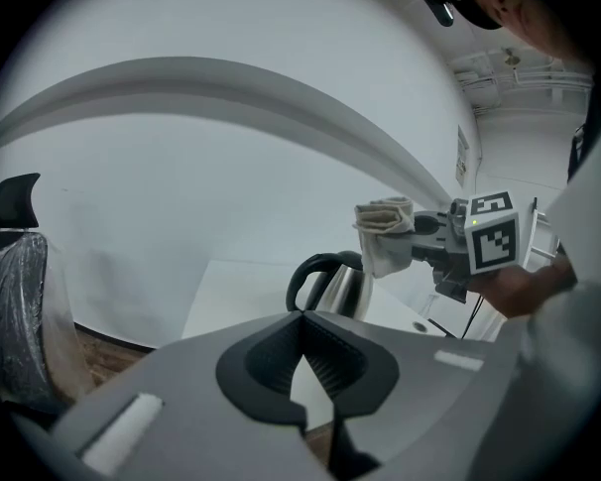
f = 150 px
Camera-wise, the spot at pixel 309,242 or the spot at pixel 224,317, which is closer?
the spot at pixel 224,317
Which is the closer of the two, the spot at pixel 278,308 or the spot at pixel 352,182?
the spot at pixel 278,308
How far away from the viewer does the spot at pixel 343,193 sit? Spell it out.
sixty-nine centimetres
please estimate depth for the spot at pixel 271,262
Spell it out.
sixty-seven centimetres
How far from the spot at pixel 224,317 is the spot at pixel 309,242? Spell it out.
forty-nine centimetres
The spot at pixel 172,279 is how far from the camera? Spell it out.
fifty-three centimetres
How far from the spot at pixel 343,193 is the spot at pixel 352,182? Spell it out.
eight centimetres
